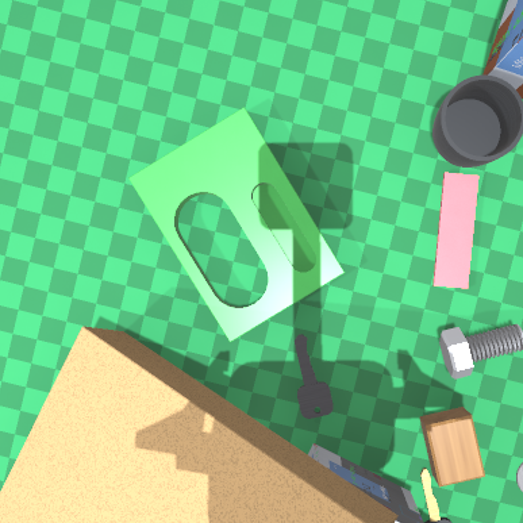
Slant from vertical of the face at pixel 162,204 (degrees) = 90
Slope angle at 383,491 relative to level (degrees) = 90
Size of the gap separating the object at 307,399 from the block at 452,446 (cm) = 5.1
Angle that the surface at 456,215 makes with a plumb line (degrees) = 90
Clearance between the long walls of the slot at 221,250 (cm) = 3.3
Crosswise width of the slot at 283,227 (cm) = 1.5
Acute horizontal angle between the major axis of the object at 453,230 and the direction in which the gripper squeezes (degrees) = 84
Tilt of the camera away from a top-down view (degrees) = 5
